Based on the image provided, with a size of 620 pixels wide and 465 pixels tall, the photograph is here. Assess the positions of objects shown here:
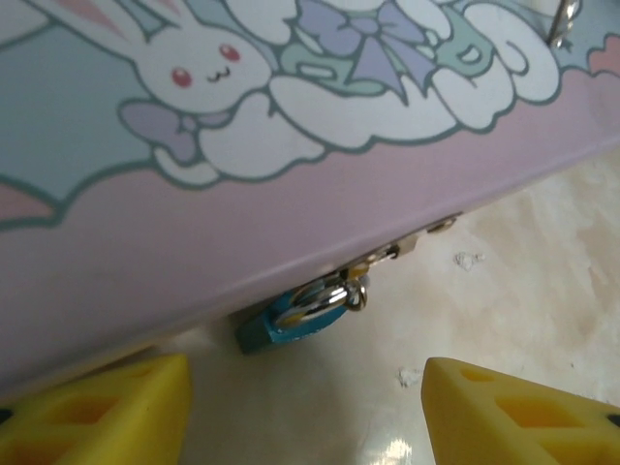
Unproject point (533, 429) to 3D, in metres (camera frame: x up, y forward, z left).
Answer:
(-0.031, 0.061, -0.037)

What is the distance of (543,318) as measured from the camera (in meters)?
0.152

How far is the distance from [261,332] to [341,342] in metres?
0.032

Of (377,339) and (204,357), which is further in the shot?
(377,339)

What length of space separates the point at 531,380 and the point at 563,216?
0.084m

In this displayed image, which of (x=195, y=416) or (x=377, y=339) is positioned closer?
(x=195, y=416)

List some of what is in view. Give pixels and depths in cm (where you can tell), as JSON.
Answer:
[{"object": "metal latch", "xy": [392, 254]}, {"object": "teal padlock", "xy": [289, 322], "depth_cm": 9.2}]

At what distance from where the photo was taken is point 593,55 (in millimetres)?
76

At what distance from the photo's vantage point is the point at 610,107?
0.238ft

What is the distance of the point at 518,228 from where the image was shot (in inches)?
6.45

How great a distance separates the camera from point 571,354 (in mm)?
151

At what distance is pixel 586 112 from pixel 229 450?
0.354 feet

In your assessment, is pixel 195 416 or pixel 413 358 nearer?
pixel 195 416

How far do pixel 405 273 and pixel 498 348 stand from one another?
0.045 metres

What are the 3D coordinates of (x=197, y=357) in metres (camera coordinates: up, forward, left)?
(-0.032, 0.100, 0.028)

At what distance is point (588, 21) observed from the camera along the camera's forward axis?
0.079m

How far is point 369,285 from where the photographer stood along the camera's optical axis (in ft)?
0.412

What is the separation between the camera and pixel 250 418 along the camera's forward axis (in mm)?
100
